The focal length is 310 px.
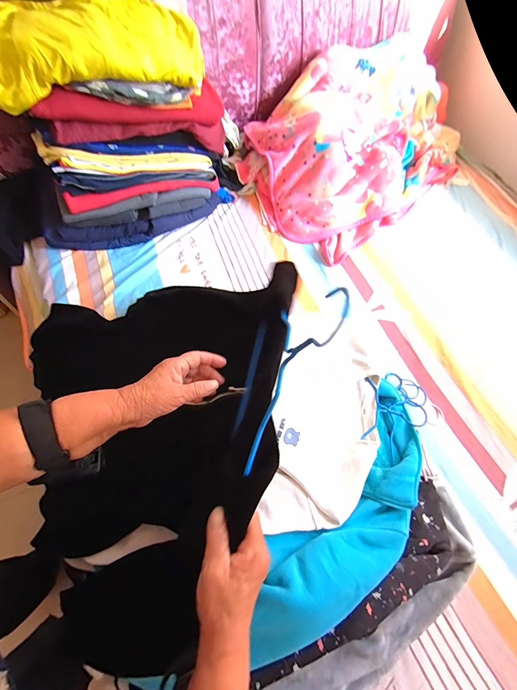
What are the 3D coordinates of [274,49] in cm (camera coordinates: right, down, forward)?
(5.2, -97.5, 102.2)

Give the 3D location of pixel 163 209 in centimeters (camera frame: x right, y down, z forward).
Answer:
(-28.1, -39.9, 91.2)

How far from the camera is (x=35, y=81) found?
2.116 feet

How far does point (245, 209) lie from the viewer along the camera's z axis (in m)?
1.080

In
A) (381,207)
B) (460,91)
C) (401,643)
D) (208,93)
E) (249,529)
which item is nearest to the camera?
(249,529)

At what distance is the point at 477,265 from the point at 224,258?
89.3 centimetres

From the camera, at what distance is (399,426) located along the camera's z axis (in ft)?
2.128

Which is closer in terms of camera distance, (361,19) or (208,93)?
(208,93)

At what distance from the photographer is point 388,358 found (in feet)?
2.869

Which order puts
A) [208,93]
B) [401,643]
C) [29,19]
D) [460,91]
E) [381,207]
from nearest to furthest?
[401,643] → [29,19] → [208,93] → [381,207] → [460,91]

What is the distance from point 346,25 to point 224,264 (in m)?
0.938

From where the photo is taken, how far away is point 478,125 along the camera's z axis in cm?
134.6

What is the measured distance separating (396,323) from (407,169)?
0.735m

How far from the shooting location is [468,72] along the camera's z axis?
126.4 centimetres

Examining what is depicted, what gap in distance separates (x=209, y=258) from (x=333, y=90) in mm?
726

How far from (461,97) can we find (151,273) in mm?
1501

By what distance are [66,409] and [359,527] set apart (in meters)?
0.492

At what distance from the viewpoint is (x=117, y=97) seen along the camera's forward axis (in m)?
0.732

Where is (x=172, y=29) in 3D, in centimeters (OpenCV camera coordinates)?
(-21.0, -77.3, 75.7)

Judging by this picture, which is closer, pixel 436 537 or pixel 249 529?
pixel 249 529

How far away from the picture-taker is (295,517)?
1.649 feet

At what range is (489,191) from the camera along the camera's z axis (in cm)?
124.9

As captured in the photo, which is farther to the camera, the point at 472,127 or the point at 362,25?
the point at 472,127
